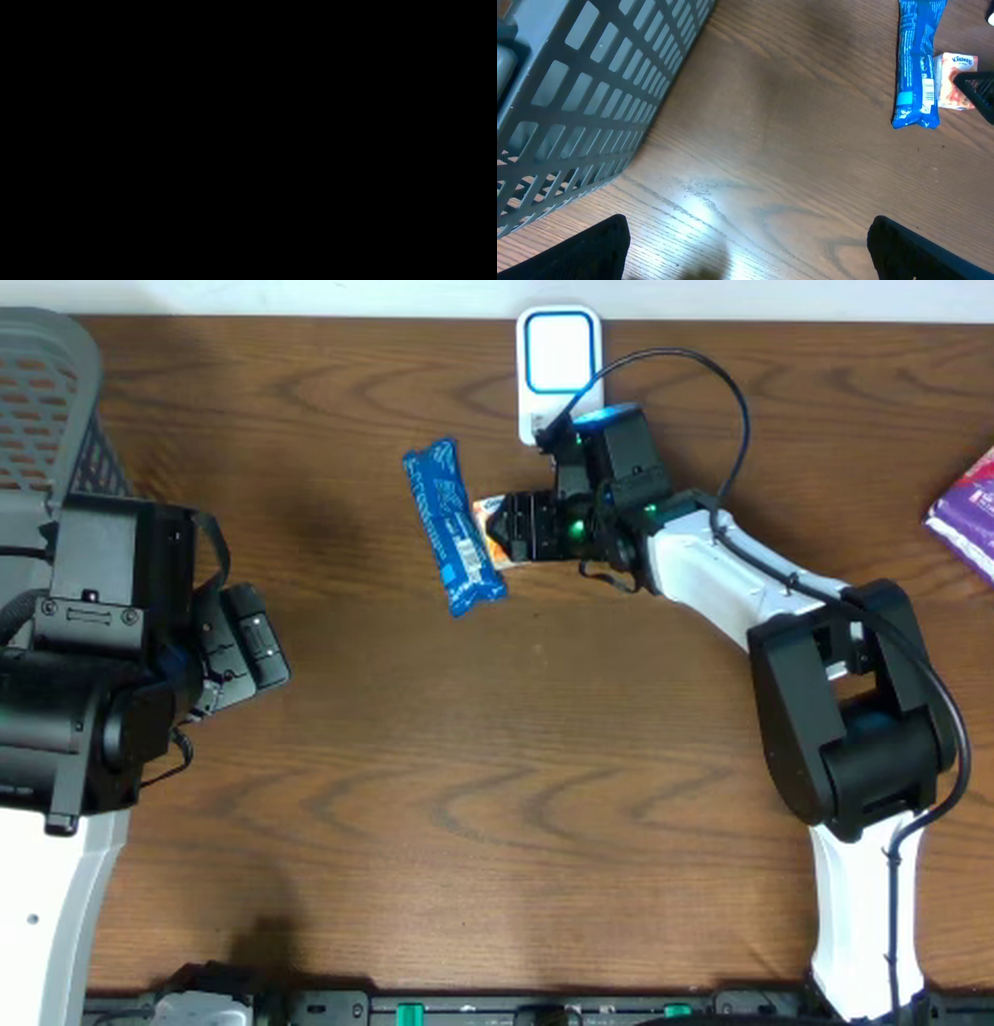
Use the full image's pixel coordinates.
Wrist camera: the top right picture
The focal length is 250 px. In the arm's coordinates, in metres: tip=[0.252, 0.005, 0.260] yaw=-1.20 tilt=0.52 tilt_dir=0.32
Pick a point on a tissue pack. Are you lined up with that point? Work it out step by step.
Tissue pack: at (951, 81)
Spot straight below the gripper: (740, 175)
Error right in the picture ≈ 0.294 m
Error up in the picture ≈ 0.135 m
Picture right, in the arm's axes = (cos(yaw), sin(yaw)) = (cos(-1.20), sin(-1.20)) = (0.362, -0.932)
Picture up, in the arm's axes = (-sin(yaw), cos(yaw)) = (0.932, 0.362)
Move = error right × picture right + error up × picture up = 0.294 × (0.362, -0.932) + 0.135 × (0.932, 0.362) = (0.232, -0.225) m
New position = tip + move = (0.252, 0.005) + (0.232, -0.225) = (0.484, -0.220) m
Length of the move = √(0.232² + (-0.225)²) = 0.323 m
Lined up (within 0.02 m)? 0.323 ≥ 0.02, so no
